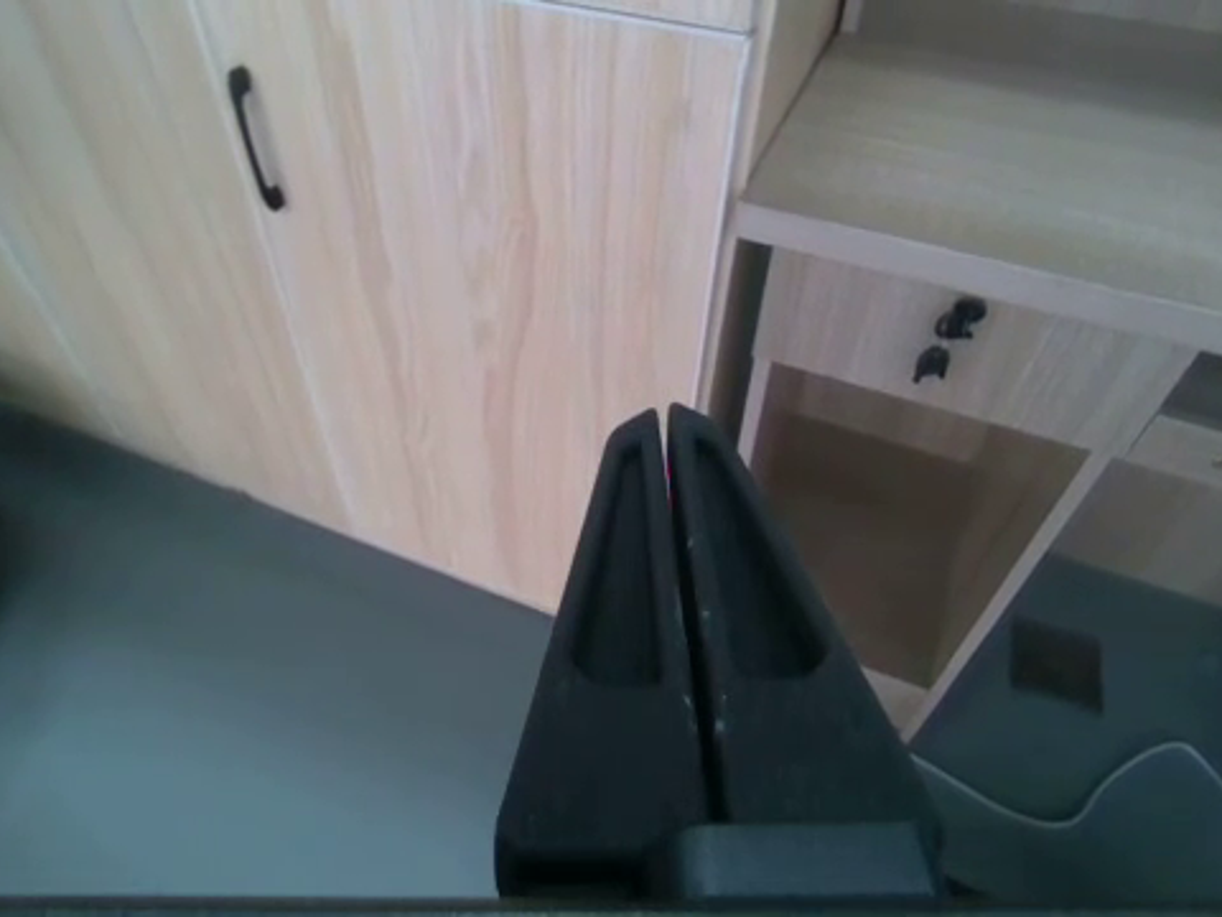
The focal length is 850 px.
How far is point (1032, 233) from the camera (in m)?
0.508
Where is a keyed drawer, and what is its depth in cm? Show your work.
Position in the image: (1052, 378)
Opposite edges: (764, 304), (1159, 403)
Size in pixels = √((1159 − 764)² + (403 − 304)²) = 407 px
True size ≈ 24.8 cm
Depth = focal length × true size ÷ size in pixels = 850 × 24.8 ÷ 407 = 51.8 cm
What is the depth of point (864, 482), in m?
1.005
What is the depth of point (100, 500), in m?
1.102
